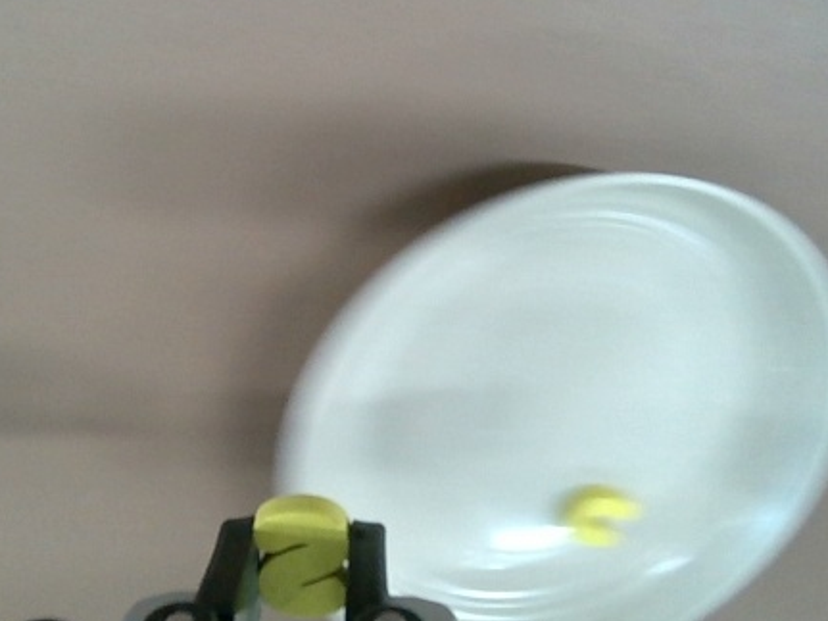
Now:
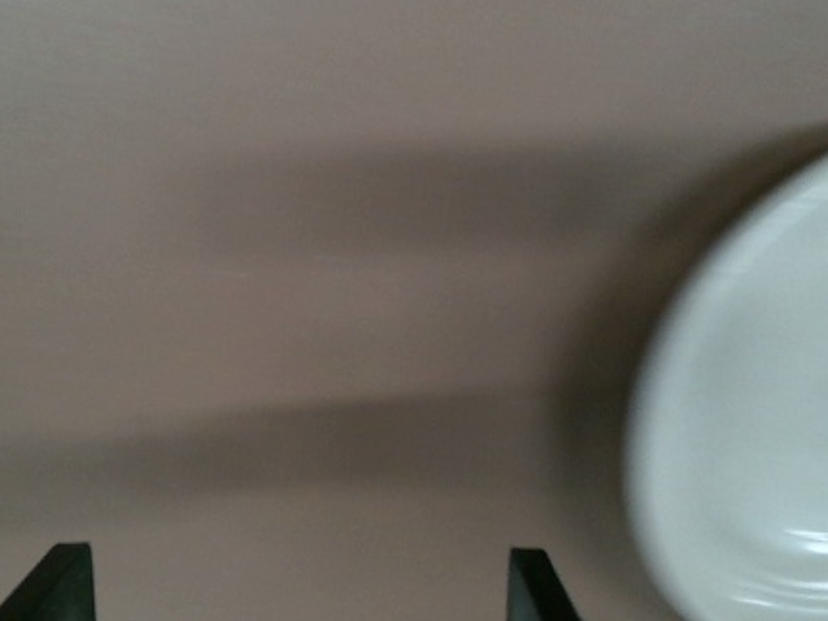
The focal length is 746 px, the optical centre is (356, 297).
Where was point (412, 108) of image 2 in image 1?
[101, 68]
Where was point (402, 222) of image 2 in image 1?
[83, 185]
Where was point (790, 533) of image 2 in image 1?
[452, 543]
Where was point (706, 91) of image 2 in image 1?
[411, 107]
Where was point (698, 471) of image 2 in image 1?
[365, 477]
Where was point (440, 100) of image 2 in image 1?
[133, 65]
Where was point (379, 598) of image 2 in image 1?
[38, 565]
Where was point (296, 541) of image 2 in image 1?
out of view
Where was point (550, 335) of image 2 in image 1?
[233, 325]
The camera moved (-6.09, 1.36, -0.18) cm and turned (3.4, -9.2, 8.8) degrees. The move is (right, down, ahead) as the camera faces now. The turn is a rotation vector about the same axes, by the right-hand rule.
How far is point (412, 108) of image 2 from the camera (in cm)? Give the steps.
Same point in image 1: (101, 68)
Lens distortion: small
With the camera's turn undone = (101, 68) rotated by (-3.4, 9.2, -8.8) degrees = (205, 154)
Shift in x = 205 - 412 = -207 px
Pixels from centre = 205 - 356 = -151 px
Depth = (focal length * move right - pixels from centre * move ahead) / shift = (746 * (-6.09) - (-151) * (-0.18)) / (-207) = (-4543.14 - 27.18) / (-207) = -4570.32 / (-207) = 22.1 cm
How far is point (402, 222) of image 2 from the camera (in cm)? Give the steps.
Same point in image 1: (83, 185)
Lens distortion: small
With the camera's turn undone = (83, 185) rotated by (-3.4, 9.2, -8.8) degrees = (203, 266)
Shift in x = 203 - 402 = -199 px
Pixels from centre = 203 - 356 = -153 px
Depth = (focal length * move right - pixels from centre * move ahead) / shift = (746 * (-6.09) - (-153) * (-0.18)) / (-199) = (-4543.14 - 27.54) / (-199) = -4570.68 / (-199) = 23.0 cm
